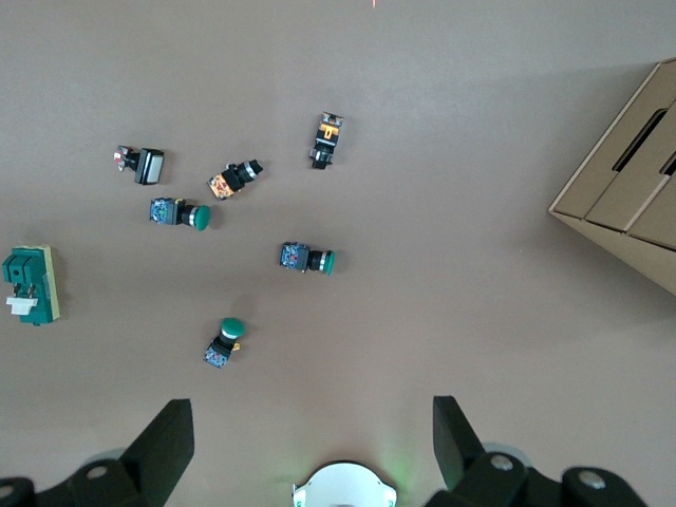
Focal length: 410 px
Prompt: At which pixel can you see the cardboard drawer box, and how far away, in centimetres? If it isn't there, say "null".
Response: (634, 179), 48 cm

